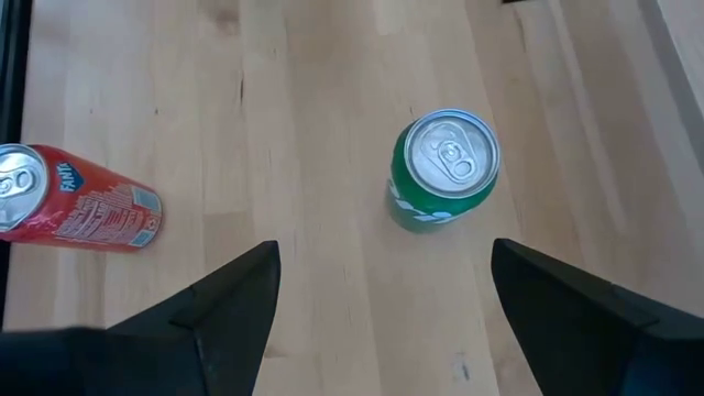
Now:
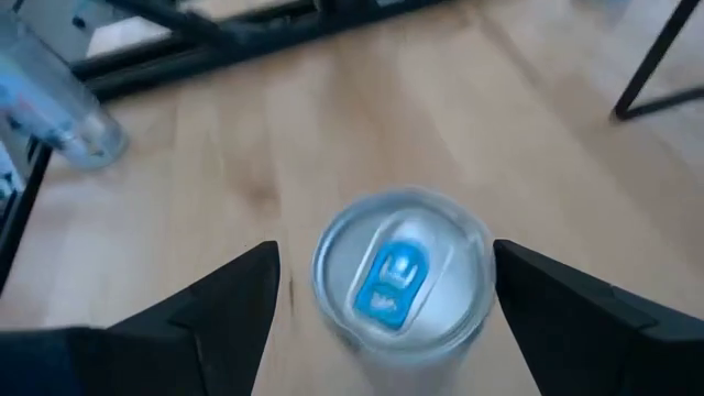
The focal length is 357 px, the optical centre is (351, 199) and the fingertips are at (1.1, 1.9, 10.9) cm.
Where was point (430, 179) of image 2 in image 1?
[355, 25]
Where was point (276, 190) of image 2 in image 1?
[238, 16]
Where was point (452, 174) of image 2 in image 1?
[372, 23]
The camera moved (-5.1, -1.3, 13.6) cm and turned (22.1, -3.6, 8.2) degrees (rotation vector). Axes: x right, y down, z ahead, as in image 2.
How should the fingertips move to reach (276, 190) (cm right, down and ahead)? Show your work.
Same point in image 1: (238, 16)
Lens distortion: small, but the point shifts too little to triangulate reliably
Estimated depth ≈ 30.2 cm
Right of the camera = (x − centre x) × depth / focal length = (276 − 351) × 30.2 / 357 = -6.3 cm
Down from the camera = (y − centre y) × depth / focal length = (190 − 199) × 30.2 / 357 = -0.8 cm
From the fingertips = (right, down, depth) − fingertips = (-6.3, -0.8, 30.2) − (1.1, 1.9, 10.9) = (-7.4, -2.7, 19.3) cm
Is that point where the fingertips would close? no
